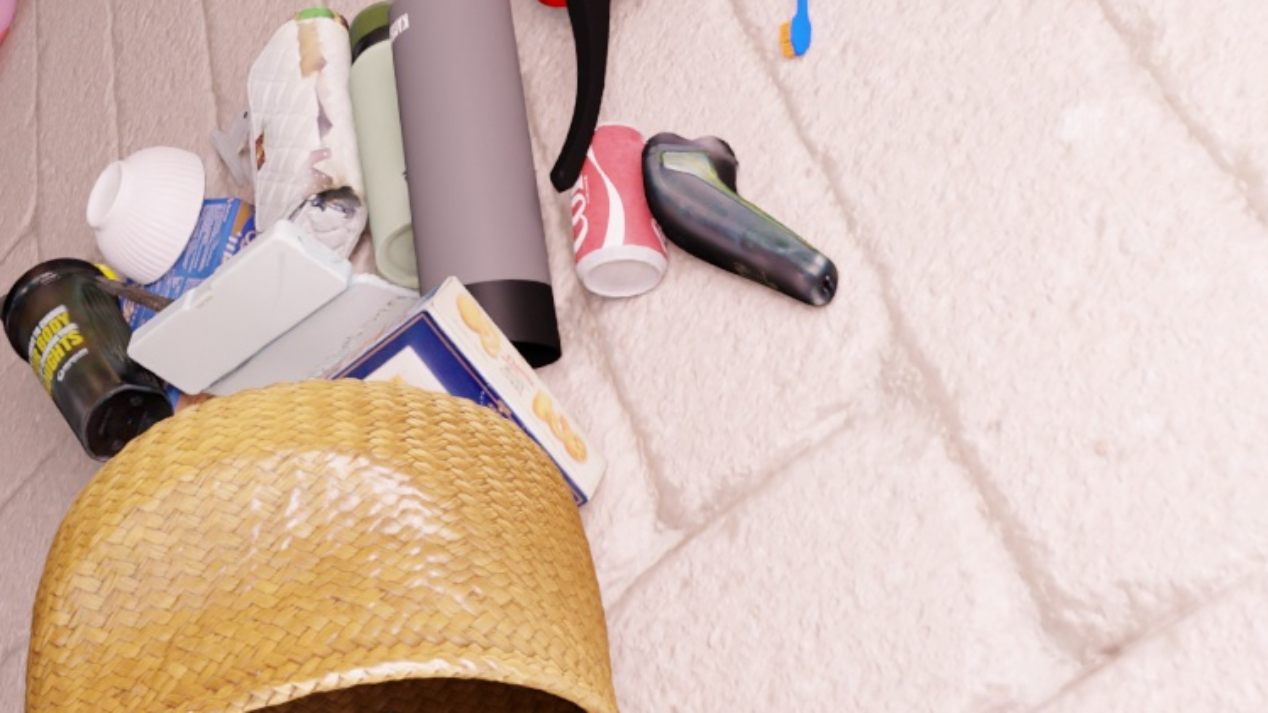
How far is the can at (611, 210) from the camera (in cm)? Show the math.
Edges: (602, 124), (634, 297)
Actual span ≈ 10.5 cm
Span in pixels = √((634 − 602)² + (297 − 124)²) = 176 px
Focal length ≈ 1550 px
Depth = focal length × actual span / span in pixels = 1550 × 10.5 / 176 = 92.5 cm
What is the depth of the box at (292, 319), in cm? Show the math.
Edges: (129, 352), (418, 295)
Actual span ≈ 21.0 cm
Span in pixels = √((418 − 129)² + (352 − 295)²) = 295 px
Depth = focal length × actual span / span in pixels = 1550 × 21.0 / 295 = 110.3 cm
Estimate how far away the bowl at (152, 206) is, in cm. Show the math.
Edges: (149, 147), (149, 284)
Actual span ≈ 11.4 cm
Span in pixels = 284 − 147 = 137 px
Depth = focal length × actual span / span in pixels = 1550 × 11.4 / 137 = 129.0 cm
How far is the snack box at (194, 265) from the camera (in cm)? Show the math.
Edges: (251, 204), (164, 392)
Actual span ≈ 17.1 cm
Span in pixels = √((251 − 164)² + (392 − 204)²) = 207 px
Depth = focal length × actual span / span in pixels = 1550 × 17.1 / 207 = 128.0 cm
